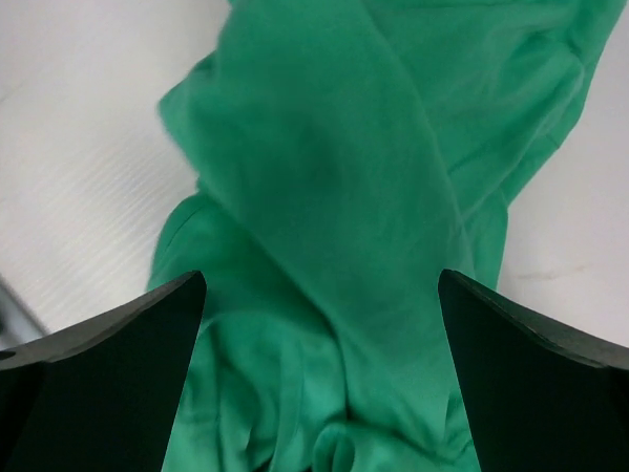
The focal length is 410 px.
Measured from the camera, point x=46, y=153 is 0.214 m away.
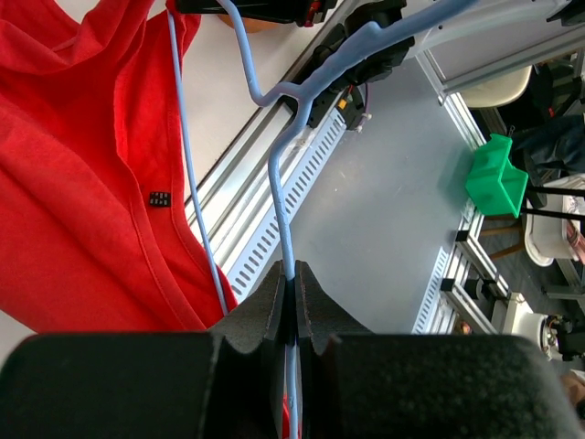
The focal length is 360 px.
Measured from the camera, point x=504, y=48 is 0.690 m away.
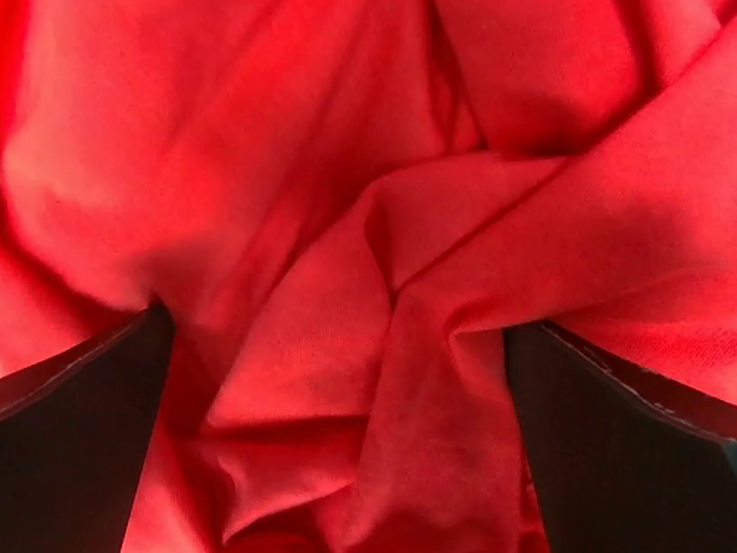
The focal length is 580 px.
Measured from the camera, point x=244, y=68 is 0.100 m away.
